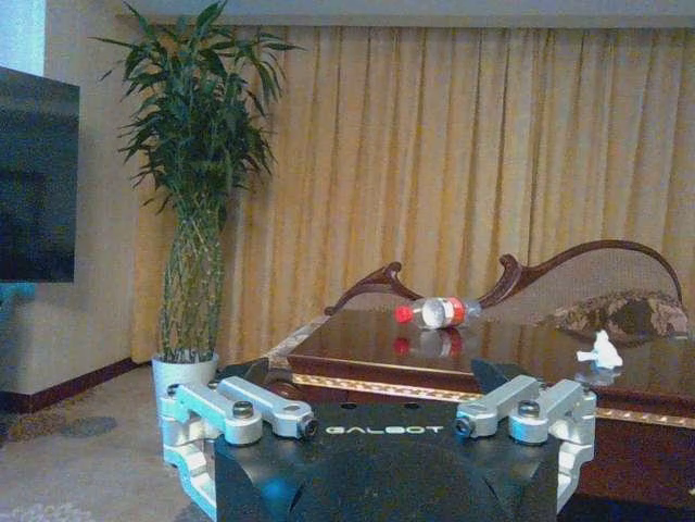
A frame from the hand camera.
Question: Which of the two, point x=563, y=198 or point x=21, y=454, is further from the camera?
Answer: Point x=563, y=198 is further away.

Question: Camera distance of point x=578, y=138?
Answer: That's 2.58 m.

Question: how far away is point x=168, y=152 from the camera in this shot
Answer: Maybe 2.05 m.

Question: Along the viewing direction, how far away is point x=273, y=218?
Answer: I'd estimate 2.80 m.

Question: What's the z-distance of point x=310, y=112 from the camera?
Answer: That's 2.75 m.

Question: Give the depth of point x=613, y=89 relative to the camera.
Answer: Roughly 2.55 m.

